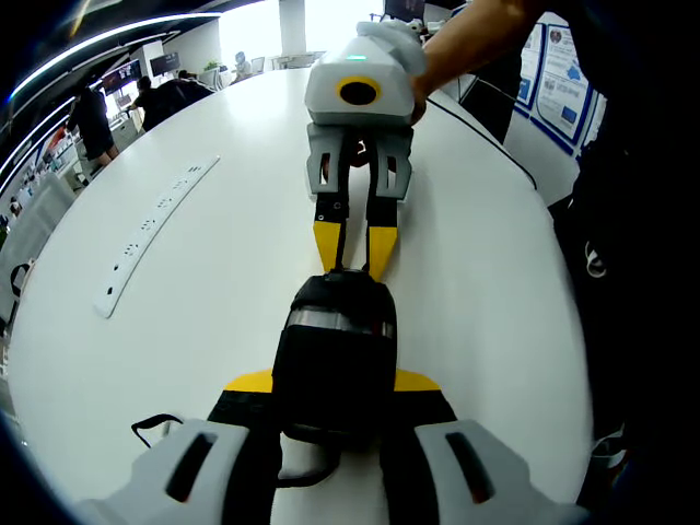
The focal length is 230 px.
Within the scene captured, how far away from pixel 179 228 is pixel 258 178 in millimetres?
119

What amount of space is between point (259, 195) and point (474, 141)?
46.7cm

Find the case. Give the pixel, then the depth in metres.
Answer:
[334,350], 0.075 metres

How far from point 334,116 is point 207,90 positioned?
1.501 metres

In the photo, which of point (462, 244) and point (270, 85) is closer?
point (462, 244)

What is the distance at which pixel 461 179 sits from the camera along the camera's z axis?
0.291 m

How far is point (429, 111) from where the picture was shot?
0.521 m

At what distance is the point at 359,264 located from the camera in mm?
196

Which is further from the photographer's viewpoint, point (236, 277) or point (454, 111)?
point (454, 111)

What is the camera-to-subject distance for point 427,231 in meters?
0.223

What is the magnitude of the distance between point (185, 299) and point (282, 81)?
112.2 cm

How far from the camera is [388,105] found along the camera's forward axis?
0.409 feet

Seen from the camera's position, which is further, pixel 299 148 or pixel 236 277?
pixel 299 148

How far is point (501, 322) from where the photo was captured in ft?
0.540

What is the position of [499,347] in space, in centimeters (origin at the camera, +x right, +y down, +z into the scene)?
(13.2, 6.8, 15.2)

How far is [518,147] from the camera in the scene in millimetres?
843

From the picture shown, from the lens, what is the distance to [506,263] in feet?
0.666

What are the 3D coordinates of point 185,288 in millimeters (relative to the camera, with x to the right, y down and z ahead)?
(-144, 20, 176)
